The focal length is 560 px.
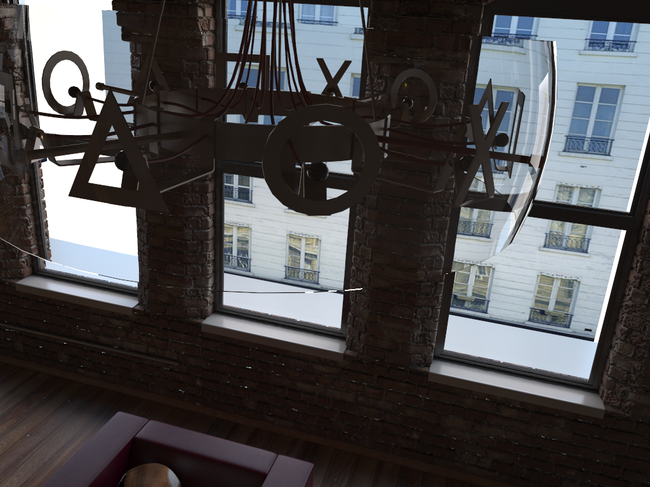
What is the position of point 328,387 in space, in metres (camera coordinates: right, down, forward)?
(0.02, 1.07, 3.52)

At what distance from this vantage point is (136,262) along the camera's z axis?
0.51 m

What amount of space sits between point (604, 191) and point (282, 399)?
7.51ft

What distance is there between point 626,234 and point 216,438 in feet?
7.64

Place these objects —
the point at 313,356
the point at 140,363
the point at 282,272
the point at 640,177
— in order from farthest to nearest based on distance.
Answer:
the point at 140,363
the point at 313,356
the point at 640,177
the point at 282,272

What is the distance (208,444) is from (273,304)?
1.09m

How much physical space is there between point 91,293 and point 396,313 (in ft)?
7.06

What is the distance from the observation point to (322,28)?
452mm

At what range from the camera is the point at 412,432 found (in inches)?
135

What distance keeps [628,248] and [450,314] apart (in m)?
1.01

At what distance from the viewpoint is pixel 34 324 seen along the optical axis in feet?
13.4

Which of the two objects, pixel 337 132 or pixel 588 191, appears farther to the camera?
pixel 588 191

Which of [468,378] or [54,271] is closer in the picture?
[468,378]

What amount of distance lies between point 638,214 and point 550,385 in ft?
3.58

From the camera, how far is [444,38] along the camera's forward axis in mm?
492

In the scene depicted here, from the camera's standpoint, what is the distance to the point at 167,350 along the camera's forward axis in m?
3.80

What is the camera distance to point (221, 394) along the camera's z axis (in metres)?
3.77

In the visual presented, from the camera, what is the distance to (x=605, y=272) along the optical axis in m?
3.01

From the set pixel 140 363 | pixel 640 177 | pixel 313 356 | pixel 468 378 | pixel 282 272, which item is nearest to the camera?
pixel 282 272

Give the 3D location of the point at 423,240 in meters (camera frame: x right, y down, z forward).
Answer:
(0.10, 0.02, 0.54)

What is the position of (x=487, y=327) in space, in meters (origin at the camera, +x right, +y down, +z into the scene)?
(0.95, 0.64, 3.29)

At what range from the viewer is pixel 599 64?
108 inches

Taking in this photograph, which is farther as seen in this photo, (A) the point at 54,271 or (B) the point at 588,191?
(A) the point at 54,271
